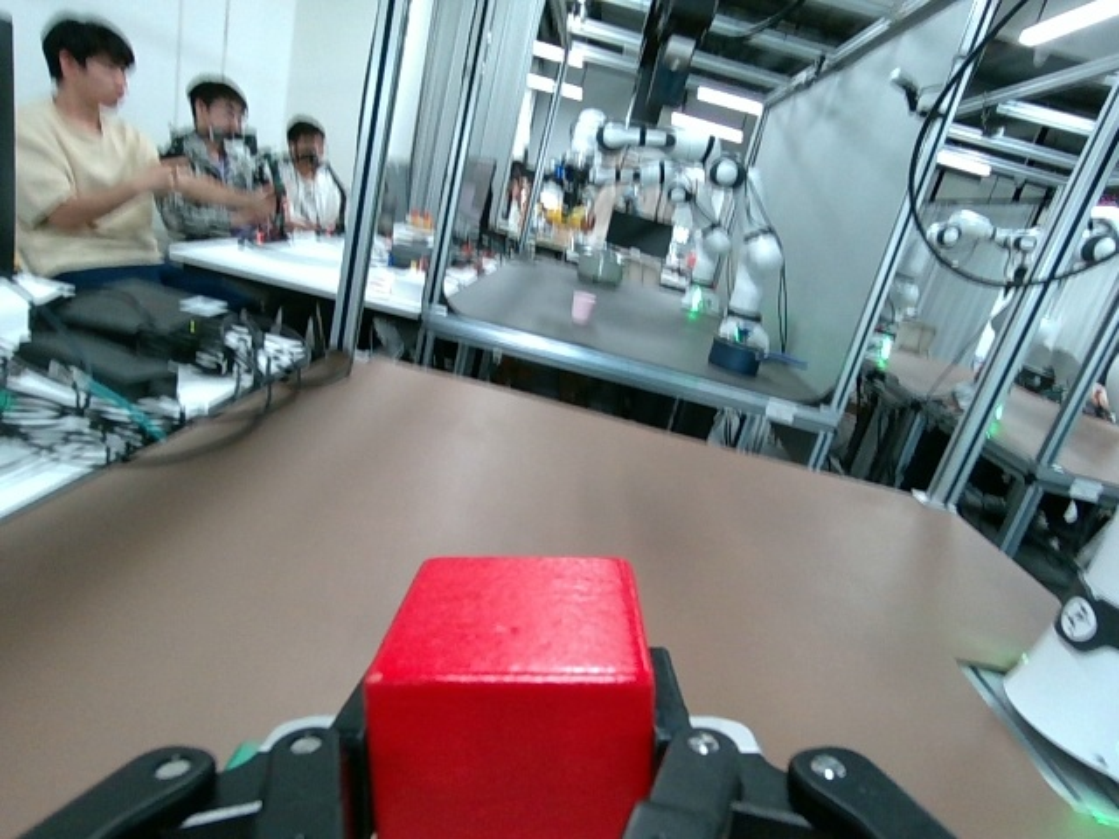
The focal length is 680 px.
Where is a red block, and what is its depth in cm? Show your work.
Pixel: (511, 673)
Edge pixels: (366, 698), (653, 698)
Apparent size = 653 - 366 = 287 px
Actual size ≈ 4.8 cm
Distance = focal length * actual size / apparent size = 680 * 4.8 / 287 = 11.4 cm
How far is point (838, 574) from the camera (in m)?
0.903
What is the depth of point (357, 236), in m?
1.332
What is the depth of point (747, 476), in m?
1.212
